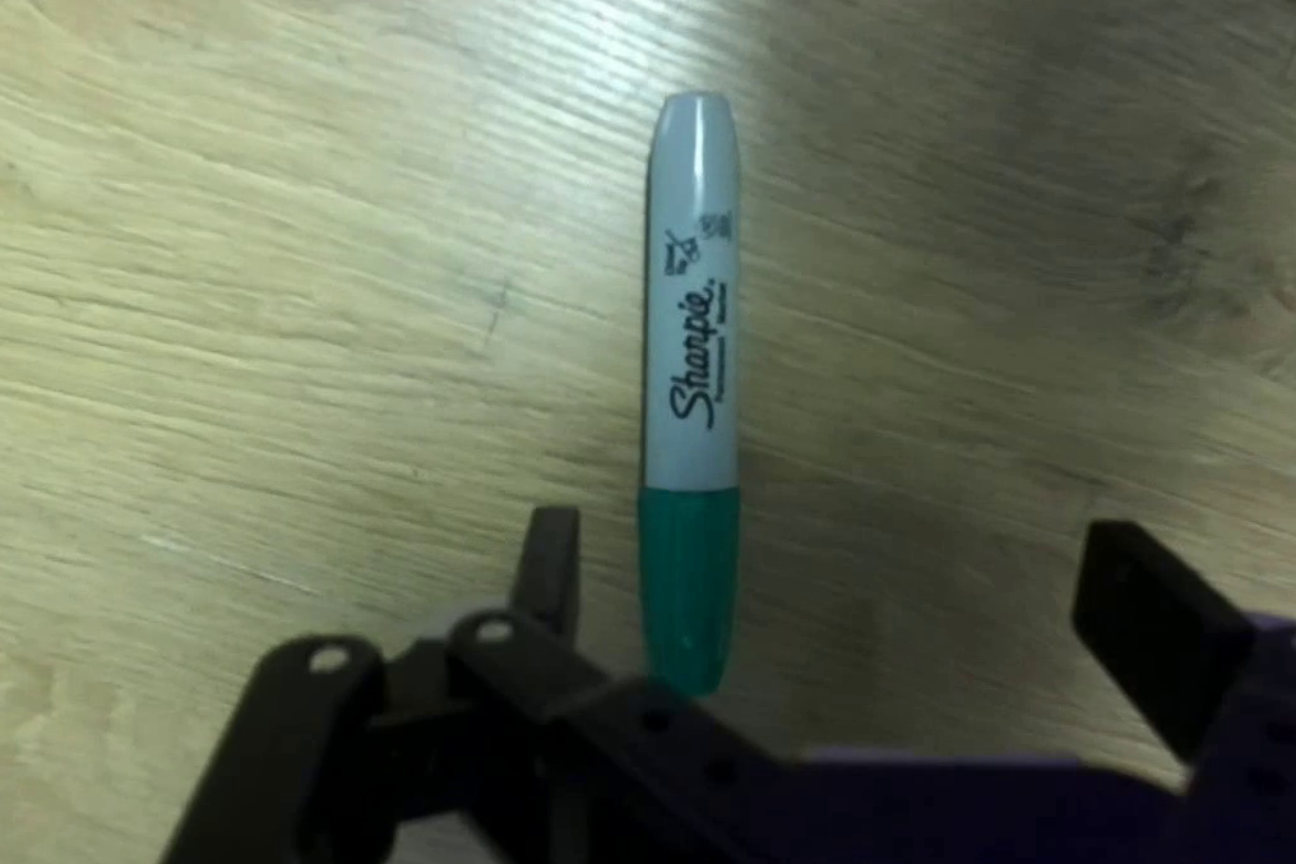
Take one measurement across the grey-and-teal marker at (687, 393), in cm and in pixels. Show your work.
Actual size: about 2.1 cm
Opposite edges: (644, 393), (736, 393)
Size in pixels = 736 - 644 = 92 px
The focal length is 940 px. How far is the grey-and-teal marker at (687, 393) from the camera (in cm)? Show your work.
Depth = focal length * actual size / size in pixels = 940 * 2.1 / 92 = 21.5 cm
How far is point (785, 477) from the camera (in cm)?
23.8
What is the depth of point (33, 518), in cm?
22.9
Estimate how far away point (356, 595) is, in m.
0.24
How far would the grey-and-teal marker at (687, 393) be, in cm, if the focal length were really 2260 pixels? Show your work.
Depth = focal length * actual size / size in pixels = 2260 * 2.1 / 92 = 51.6 cm
